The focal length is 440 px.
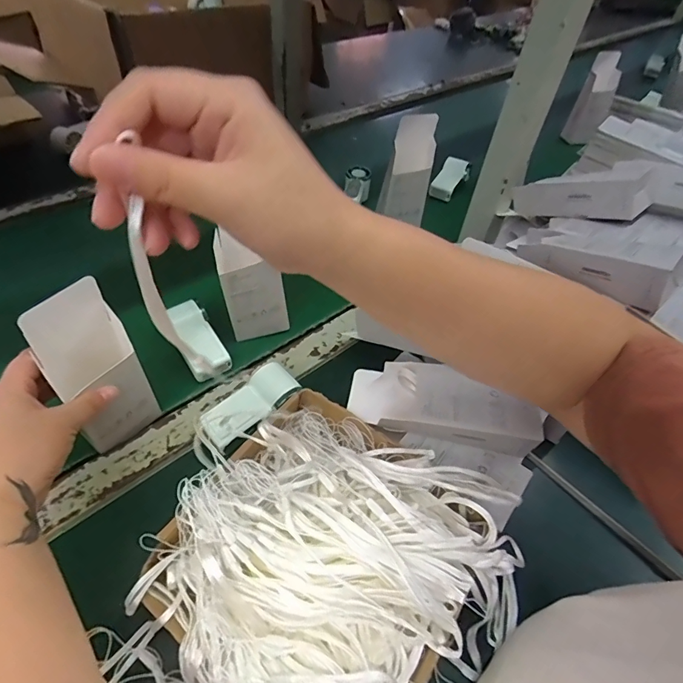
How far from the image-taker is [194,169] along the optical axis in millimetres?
169

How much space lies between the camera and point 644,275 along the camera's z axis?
367mm

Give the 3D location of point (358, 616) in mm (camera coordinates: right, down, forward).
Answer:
(10, 162, 259)

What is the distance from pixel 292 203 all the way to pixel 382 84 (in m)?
1.390

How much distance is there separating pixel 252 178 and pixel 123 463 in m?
0.311

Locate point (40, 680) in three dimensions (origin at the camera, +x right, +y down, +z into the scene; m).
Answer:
(-0.143, 0.161, 0.208)

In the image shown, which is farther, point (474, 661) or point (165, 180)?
point (474, 661)

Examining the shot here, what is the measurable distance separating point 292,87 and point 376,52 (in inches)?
27.61

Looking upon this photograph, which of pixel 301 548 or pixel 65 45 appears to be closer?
pixel 301 548

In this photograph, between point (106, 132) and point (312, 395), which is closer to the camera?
point (106, 132)

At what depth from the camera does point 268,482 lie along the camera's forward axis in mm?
310

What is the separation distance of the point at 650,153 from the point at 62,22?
0.891 meters

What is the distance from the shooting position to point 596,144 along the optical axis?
0.543m

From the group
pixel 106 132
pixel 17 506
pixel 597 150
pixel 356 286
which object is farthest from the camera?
pixel 597 150

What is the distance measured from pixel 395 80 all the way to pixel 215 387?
4.168 ft

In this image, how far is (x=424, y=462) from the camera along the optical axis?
34.8 centimetres

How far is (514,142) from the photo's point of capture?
0.504 metres

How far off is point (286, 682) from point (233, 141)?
281 mm

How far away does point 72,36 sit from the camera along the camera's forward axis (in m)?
0.711

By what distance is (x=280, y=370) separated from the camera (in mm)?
426

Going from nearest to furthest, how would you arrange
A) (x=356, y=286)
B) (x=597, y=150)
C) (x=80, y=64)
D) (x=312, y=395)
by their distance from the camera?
1. (x=356, y=286)
2. (x=312, y=395)
3. (x=597, y=150)
4. (x=80, y=64)

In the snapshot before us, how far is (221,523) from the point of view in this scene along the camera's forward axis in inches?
11.02

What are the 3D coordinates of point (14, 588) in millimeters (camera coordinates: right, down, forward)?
(-168, 127, 226)
